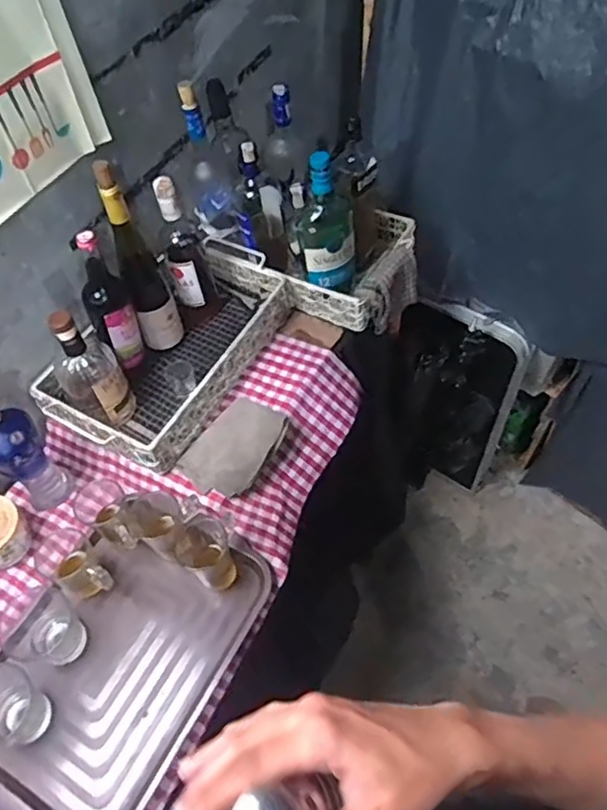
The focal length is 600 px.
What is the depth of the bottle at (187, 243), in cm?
104.2
